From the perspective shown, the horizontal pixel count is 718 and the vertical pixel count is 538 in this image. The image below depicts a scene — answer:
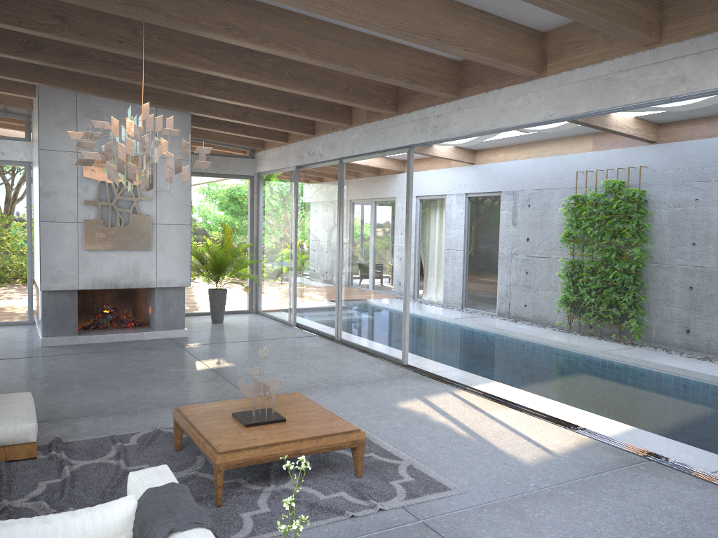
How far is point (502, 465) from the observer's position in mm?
4591

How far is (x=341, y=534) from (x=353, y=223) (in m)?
5.89

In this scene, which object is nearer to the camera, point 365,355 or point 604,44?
point 604,44

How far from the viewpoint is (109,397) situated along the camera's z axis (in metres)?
6.14

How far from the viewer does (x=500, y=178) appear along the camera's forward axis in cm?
1226

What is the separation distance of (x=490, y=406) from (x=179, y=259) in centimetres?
537

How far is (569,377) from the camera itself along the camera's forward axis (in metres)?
7.65

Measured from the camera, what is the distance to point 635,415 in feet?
20.1

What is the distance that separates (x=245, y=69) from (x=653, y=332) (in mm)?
7023

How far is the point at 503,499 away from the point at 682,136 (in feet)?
23.5

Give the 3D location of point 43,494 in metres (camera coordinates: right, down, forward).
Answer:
(-1.97, 1.41, 3.88)

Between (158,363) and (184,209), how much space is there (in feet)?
8.78

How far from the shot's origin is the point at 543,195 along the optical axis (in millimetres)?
11282

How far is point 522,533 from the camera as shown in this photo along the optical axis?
357 cm

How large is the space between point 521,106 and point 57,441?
4.90 meters

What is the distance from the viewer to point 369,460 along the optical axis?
4.61m

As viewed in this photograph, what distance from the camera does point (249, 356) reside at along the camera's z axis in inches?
321

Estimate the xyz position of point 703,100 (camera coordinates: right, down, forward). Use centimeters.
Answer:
(414, -203, 747)

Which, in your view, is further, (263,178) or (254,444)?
(263,178)

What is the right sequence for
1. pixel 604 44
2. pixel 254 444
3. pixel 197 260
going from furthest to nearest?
pixel 197 260
pixel 604 44
pixel 254 444

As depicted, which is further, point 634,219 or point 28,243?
point 28,243

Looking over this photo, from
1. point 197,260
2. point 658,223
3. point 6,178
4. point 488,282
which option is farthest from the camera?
point 488,282

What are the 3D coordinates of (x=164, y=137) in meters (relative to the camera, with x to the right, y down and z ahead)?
(-2.86, -1.93, 9.14)
